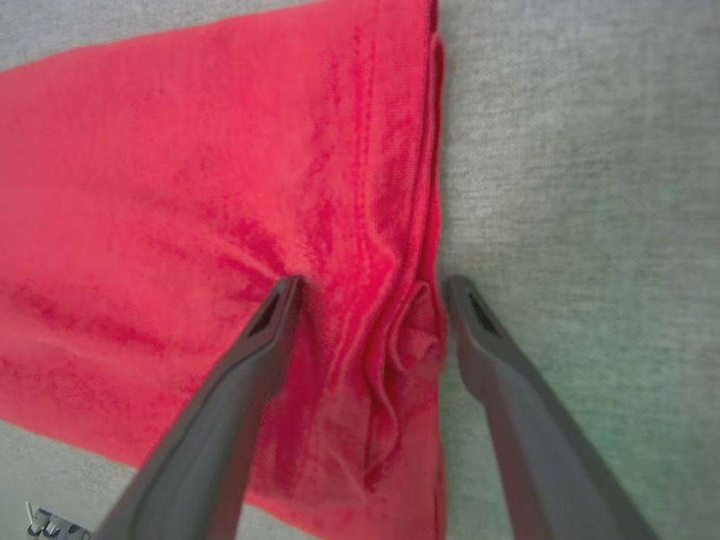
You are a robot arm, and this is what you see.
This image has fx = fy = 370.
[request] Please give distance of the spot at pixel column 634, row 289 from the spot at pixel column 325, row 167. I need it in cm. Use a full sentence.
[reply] The vector from the spot at pixel column 634, row 289 to the spot at pixel column 325, row 167 has a length of 8.0 cm.
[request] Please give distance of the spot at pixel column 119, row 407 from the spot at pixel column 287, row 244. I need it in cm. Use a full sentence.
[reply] The vector from the spot at pixel column 119, row 407 to the spot at pixel column 287, row 244 has a length of 9.4 cm.
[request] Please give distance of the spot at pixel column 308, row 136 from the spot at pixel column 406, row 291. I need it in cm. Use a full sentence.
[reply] The vector from the spot at pixel column 308, row 136 to the spot at pixel column 406, row 291 has a length of 4.8 cm.
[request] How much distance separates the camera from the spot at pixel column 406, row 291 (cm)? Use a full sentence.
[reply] The scene depth at the spot at pixel column 406, row 291 is 9.3 cm.
